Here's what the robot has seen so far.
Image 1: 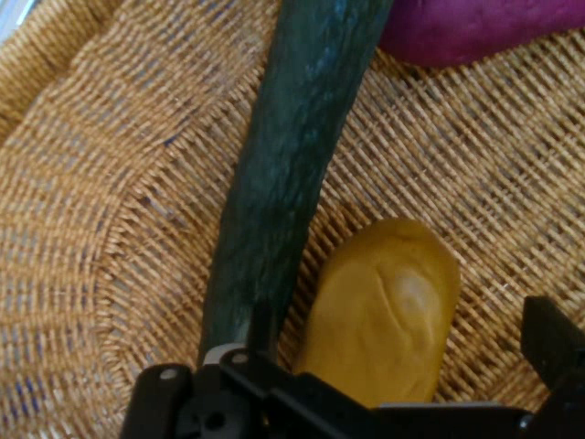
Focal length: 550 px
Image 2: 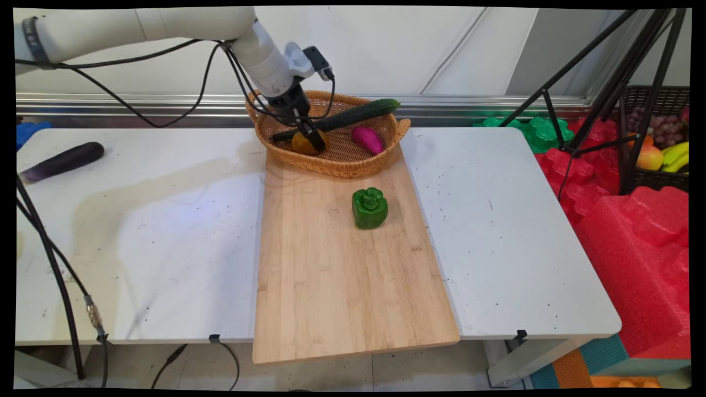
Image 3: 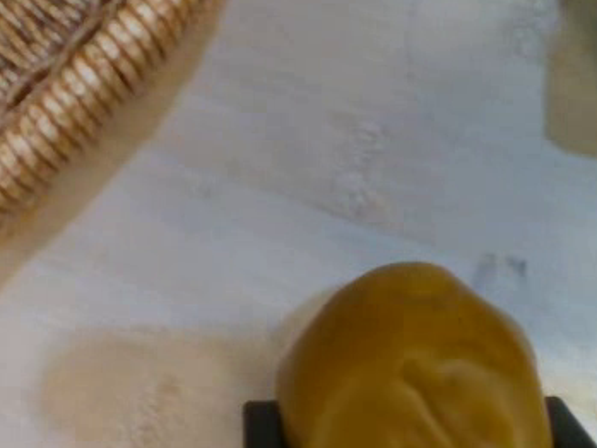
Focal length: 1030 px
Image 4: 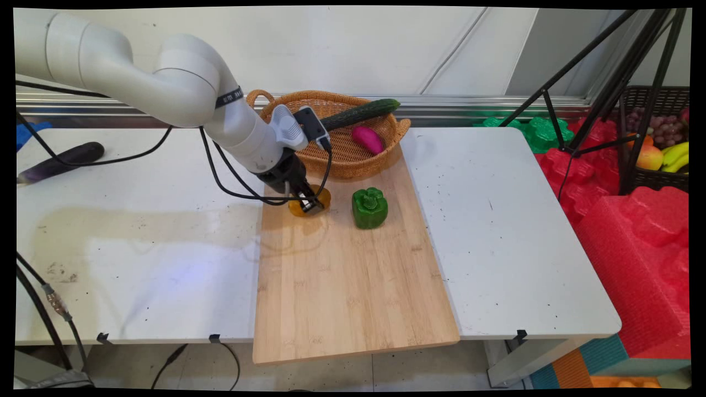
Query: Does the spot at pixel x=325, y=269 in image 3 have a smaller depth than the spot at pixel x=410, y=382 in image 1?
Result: no
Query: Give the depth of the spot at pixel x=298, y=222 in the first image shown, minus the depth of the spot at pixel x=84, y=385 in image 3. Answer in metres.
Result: -0.045
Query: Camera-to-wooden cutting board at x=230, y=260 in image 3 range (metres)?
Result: 0.257
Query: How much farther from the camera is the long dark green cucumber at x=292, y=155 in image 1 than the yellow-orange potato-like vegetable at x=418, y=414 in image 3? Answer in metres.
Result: 0.043
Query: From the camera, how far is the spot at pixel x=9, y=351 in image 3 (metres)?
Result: 0.256
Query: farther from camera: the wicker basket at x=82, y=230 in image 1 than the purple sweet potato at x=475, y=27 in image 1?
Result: yes
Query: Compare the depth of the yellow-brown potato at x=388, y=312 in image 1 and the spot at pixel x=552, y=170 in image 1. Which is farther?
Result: spot at pixel x=552, y=170 in image 1
